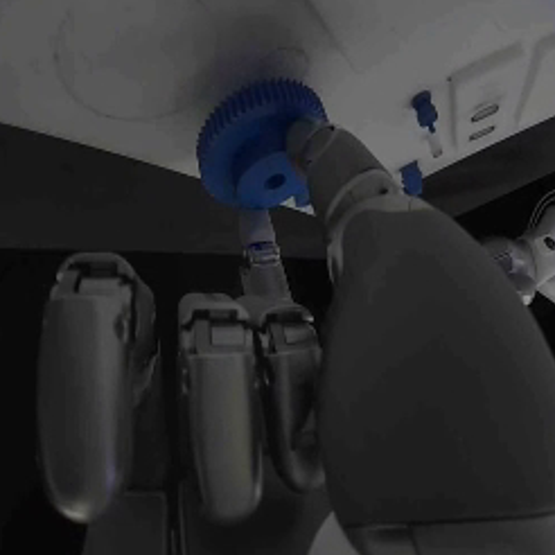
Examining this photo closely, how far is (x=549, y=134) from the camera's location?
26.8 centimetres

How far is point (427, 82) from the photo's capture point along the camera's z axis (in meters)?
0.153

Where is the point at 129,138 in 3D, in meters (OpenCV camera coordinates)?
(-0.076, -0.054, 0.138)

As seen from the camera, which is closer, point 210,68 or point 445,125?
point 210,68

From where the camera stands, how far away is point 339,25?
0.096m

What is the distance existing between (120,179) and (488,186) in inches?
21.81

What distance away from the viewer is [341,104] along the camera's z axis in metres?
0.160

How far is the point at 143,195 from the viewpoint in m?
0.193

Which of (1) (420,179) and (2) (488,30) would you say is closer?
(2) (488,30)

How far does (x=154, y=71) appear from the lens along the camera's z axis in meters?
0.107

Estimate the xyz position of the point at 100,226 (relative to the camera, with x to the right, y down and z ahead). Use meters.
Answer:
(-0.135, -0.029, 0.210)

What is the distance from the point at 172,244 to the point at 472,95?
0.901 feet

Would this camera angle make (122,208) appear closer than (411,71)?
No

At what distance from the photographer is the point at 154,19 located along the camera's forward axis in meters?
0.087

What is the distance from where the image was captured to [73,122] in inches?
4.50

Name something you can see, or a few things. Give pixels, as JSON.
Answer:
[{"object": "gear", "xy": [262, 145]}]

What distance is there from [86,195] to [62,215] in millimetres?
29

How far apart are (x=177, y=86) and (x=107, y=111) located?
0.033 metres
